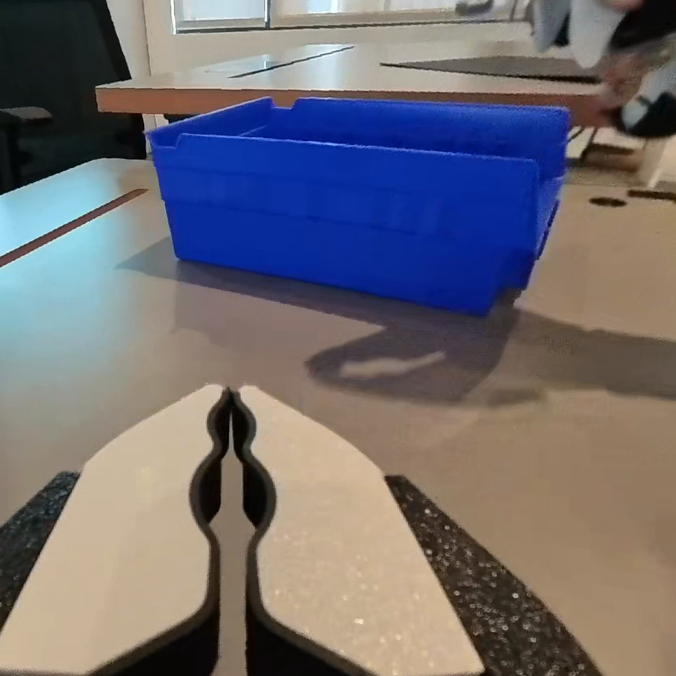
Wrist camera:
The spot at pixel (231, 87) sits 0.782 m from the camera.
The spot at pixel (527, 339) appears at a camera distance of 0.381 m.
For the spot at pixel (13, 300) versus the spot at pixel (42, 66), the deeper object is the spot at pixel (42, 66).
